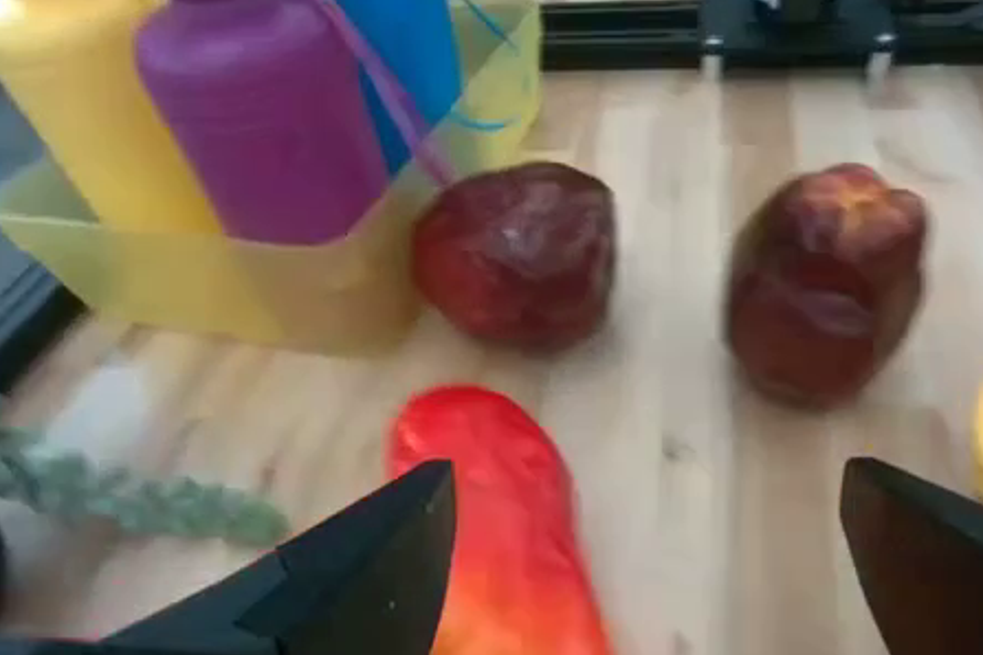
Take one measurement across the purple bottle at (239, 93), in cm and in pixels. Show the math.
Actual span ≈ 6.7 cm
Edges: (175, 129), (342, 36)
Span in the image = √((342 - 175)² + (129 - 36)²) = 191 px
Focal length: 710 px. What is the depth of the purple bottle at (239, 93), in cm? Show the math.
Depth = focal length · actual span / span in the image = 710 · 6.7 / 191 = 24.9 cm
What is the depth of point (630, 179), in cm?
39.9
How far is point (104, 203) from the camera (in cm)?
30.9
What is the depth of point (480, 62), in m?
0.461
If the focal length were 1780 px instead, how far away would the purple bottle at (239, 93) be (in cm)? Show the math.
Depth = focal length · actual span / span in the image = 1780 · 6.7 / 191 = 62.4 cm
